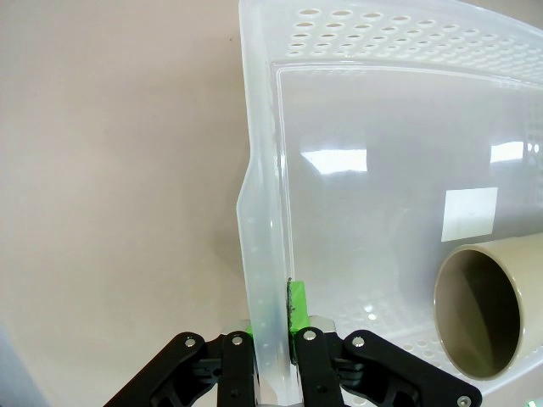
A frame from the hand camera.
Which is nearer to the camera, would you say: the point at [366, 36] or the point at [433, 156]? The point at [366, 36] is the nearer one.
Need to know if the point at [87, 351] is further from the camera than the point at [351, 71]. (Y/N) Y
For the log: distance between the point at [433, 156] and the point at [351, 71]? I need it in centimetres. Somewhere around 7.4 centimeters.
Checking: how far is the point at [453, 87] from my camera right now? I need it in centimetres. About 16.1 centimeters from the camera.
